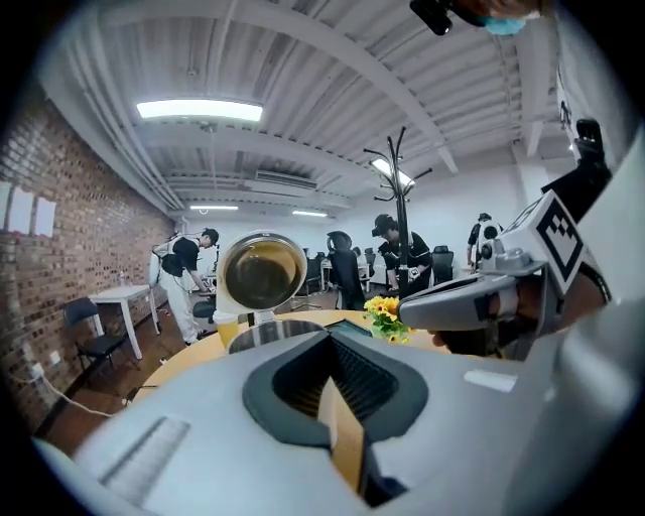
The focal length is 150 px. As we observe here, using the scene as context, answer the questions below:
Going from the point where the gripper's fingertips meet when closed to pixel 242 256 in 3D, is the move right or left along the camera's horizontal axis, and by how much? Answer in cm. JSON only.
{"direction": "left", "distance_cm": 11.7}

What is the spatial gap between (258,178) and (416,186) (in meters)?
3.414

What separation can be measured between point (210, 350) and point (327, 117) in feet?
8.636

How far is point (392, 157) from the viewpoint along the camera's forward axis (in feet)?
2.400

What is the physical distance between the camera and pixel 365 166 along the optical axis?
295.1 cm

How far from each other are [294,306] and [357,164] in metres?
3.192

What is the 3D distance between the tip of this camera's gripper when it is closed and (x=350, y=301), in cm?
113.6

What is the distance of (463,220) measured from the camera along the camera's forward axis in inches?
92.54

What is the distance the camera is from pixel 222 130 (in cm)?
146.9

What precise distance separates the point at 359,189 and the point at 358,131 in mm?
2135

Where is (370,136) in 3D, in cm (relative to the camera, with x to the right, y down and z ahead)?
(72.5, -196.5, 205.2)

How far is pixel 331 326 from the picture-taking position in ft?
1.656

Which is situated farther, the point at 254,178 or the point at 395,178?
the point at 254,178

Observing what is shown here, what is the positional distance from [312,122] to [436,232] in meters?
3.088

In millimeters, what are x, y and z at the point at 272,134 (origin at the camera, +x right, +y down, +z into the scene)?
(-818, -1884, 1901)

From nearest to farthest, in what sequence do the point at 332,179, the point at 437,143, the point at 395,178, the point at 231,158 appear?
the point at 395,178 → the point at 437,143 → the point at 231,158 → the point at 332,179

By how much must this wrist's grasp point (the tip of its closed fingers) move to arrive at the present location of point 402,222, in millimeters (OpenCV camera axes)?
(392, -234, 625)

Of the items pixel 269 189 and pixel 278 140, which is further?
pixel 269 189

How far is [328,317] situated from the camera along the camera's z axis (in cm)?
71.1

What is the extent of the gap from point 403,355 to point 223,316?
0.561 metres

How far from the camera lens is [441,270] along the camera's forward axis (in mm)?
2645

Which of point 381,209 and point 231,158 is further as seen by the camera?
point 381,209

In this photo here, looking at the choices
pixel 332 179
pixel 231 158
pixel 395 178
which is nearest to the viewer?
pixel 395 178

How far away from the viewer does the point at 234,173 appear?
2689mm

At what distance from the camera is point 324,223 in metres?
4.759

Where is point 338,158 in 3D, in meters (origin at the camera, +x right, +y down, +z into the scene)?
(0.230, -1.841, 2.560)

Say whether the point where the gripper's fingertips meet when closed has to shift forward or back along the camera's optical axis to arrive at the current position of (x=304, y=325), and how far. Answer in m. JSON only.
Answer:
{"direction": "forward", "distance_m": 0.112}
